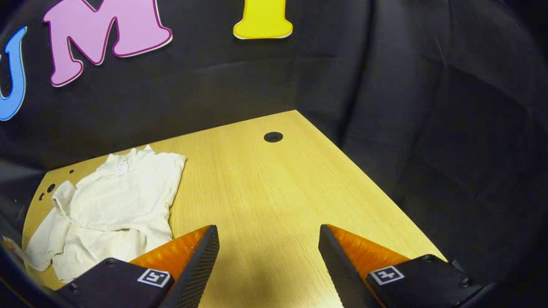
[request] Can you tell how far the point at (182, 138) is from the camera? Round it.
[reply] 0.59 m.
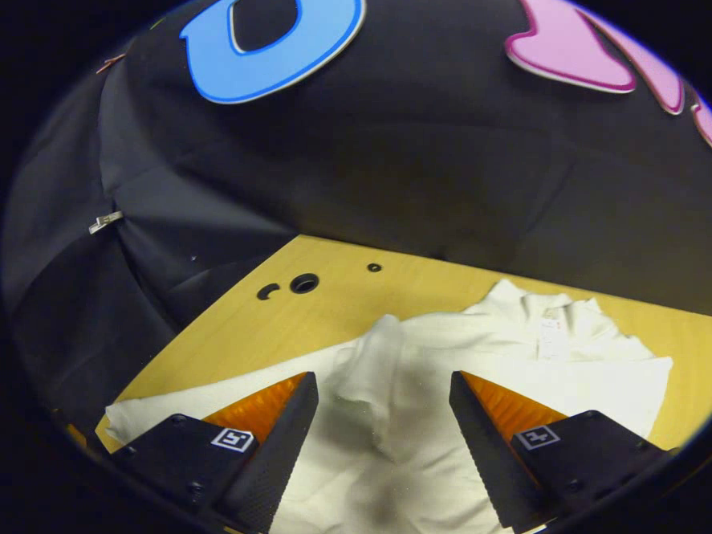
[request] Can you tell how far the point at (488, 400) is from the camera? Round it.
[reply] 0.10 m.
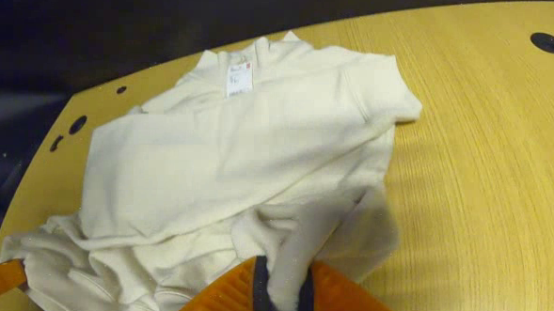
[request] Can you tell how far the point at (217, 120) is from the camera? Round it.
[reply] 0.37 m.
